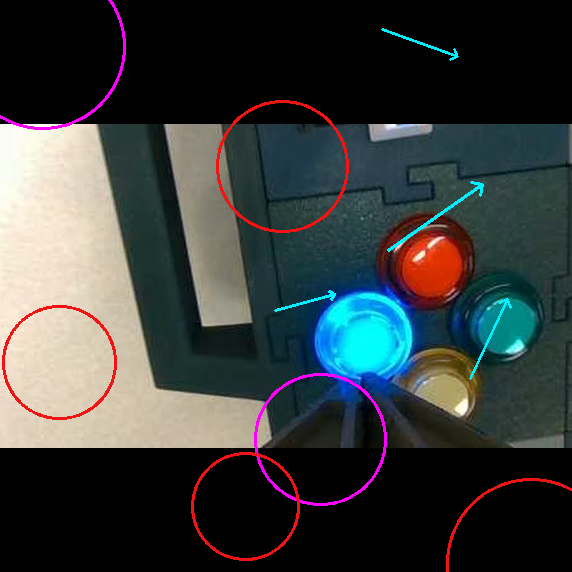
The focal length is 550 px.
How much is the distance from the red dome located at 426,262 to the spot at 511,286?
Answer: ~3.2 cm
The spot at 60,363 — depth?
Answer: ~27.9 cm
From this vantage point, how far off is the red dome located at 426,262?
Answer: ~16.9 cm
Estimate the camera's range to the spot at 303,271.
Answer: ~17.8 cm
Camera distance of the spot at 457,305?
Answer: ~17.9 cm
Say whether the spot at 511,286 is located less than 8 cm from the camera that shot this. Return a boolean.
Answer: False
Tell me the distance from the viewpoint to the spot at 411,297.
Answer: ~17.5 cm
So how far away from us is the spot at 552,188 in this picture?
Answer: ~17.3 cm
